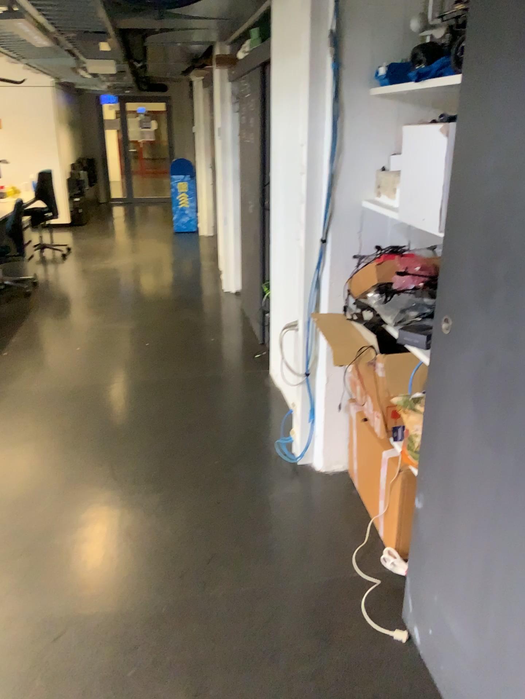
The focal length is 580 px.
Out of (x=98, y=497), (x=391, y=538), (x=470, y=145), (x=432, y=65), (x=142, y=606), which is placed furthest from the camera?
(x=98, y=497)

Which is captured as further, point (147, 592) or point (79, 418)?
point (79, 418)

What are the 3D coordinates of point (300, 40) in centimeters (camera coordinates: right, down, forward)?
(15, -115, 222)

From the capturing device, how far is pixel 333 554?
2215mm

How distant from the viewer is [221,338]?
4.50 meters

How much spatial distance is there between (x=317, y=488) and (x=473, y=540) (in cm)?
126

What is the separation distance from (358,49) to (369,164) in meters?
0.41

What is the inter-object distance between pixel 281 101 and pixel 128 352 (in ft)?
7.85

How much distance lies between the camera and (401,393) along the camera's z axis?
6.37 feet

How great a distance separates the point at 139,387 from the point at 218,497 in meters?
1.29

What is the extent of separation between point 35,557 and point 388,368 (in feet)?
4.90

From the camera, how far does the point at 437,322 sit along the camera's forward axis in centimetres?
162

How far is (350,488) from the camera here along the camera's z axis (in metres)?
2.64

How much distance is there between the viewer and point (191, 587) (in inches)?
81.1

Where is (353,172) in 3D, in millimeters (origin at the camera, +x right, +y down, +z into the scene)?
(359, -668, 2285)

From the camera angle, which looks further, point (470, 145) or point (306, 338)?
point (306, 338)

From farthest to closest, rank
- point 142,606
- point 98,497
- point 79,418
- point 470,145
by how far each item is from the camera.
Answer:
1. point 79,418
2. point 98,497
3. point 142,606
4. point 470,145

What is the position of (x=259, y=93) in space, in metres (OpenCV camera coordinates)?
(-0.01, -1.57, 3.66)

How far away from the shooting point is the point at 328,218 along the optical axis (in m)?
2.39

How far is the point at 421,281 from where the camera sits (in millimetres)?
2133

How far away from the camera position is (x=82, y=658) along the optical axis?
1.79m

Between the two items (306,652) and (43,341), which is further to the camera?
(43,341)

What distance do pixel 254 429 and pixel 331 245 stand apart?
1182 mm
